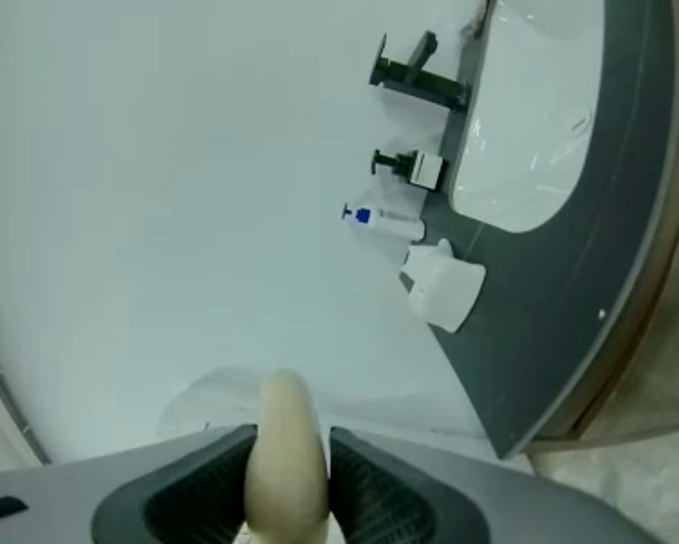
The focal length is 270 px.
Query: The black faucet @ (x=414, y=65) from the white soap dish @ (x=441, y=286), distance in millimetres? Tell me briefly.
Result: That's roughly 398 millimeters.
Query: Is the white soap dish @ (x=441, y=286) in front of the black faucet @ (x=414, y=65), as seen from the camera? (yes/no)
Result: Yes
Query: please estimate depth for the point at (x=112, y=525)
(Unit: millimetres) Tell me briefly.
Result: Close to 29 millimeters.
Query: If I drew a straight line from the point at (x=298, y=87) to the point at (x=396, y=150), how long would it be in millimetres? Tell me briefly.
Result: Close to 245 millimeters.
